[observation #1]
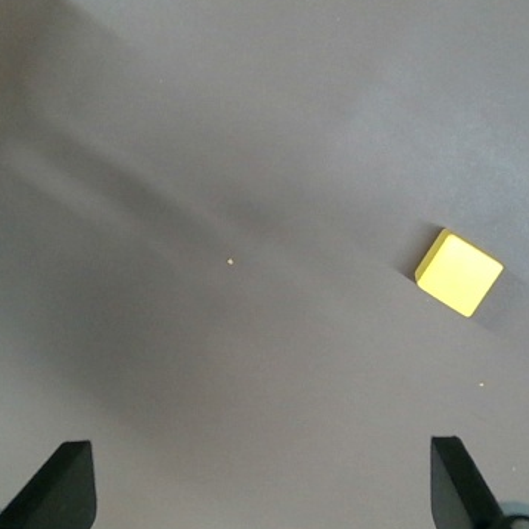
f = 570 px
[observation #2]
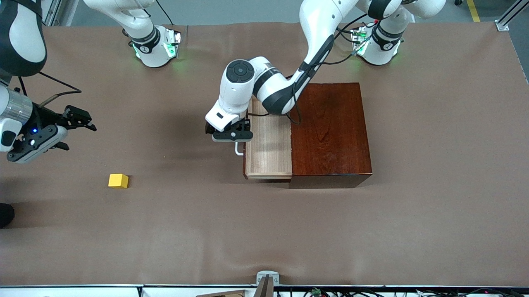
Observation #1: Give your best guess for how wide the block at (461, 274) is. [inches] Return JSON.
{"result_in": 2.1}
